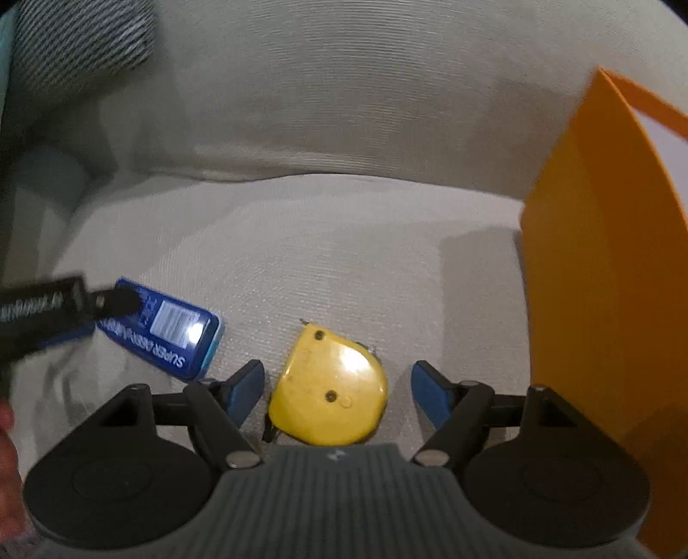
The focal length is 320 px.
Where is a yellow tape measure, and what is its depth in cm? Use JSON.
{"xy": [330, 393], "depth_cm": 14.8}
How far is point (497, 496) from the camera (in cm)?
4.4
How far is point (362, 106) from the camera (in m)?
0.188
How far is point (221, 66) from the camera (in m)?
0.177
